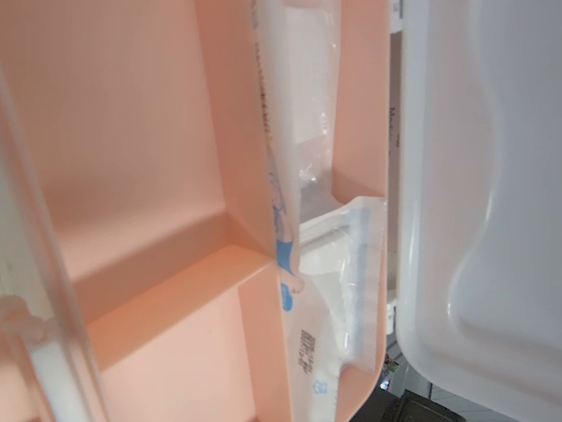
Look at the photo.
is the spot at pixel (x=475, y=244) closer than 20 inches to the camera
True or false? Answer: True.
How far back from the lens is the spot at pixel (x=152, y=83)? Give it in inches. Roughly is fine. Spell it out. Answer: Six inches.
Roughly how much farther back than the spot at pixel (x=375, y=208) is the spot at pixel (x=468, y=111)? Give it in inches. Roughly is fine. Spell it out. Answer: One inch.
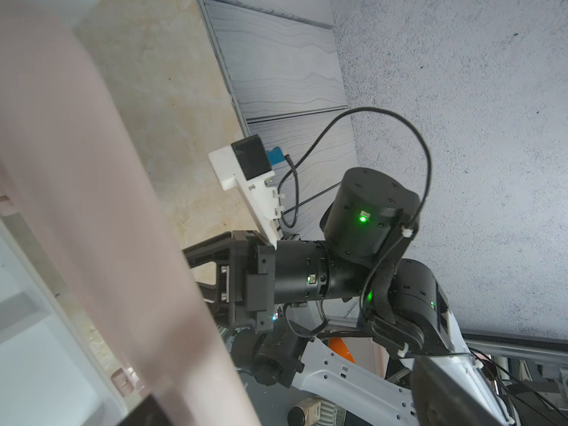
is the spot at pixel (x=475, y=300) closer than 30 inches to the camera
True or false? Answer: True.
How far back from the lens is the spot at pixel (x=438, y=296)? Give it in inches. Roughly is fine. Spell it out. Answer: Ten inches.
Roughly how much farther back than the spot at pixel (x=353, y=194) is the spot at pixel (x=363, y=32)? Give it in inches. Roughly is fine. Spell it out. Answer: Ten inches.
